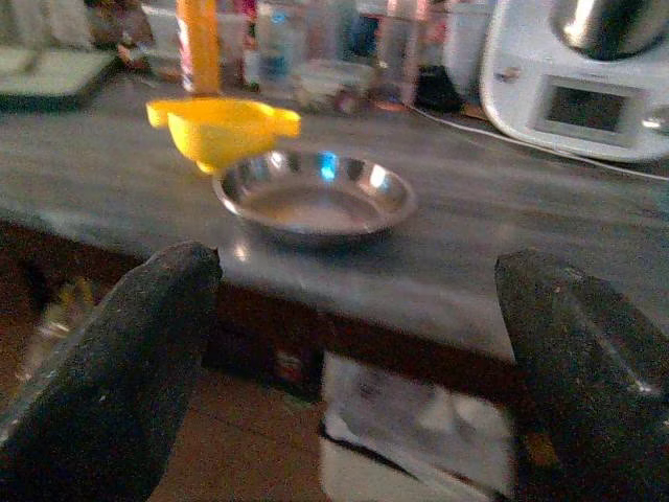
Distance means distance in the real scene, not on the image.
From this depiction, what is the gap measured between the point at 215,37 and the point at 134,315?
2.132ft

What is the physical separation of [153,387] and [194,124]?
0.343 meters

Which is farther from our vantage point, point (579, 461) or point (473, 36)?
point (473, 36)

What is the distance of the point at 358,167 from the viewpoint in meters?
0.384

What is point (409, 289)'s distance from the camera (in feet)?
0.960

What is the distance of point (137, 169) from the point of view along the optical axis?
0.440 m

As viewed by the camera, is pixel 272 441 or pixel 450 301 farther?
pixel 272 441

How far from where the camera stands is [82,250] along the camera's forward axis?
32.2 cm

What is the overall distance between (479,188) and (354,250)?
0.713ft

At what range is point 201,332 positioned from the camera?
0.287 feet

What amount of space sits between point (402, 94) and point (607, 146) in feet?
1.081

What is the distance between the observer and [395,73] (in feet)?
2.313

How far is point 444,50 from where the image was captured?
73.2 cm

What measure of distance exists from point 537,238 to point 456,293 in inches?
5.31

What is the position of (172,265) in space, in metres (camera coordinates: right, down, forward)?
(-0.030, 0.004, 0.080)

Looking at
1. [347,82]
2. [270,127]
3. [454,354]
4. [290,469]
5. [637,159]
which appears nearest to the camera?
[454,354]

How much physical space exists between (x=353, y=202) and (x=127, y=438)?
0.325m

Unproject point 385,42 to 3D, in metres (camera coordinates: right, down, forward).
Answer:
(0.080, -0.322, 0.674)

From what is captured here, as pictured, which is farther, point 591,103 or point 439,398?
point 439,398

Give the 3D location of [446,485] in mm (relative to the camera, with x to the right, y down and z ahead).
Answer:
(172, 372, 652)

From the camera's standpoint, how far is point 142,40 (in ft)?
2.663

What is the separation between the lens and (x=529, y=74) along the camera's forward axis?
579 mm

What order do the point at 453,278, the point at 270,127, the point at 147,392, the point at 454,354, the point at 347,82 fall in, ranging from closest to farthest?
the point at 147,392
the point at 454,354
the point at 453,278
the point at 270,127
the point at 347,82
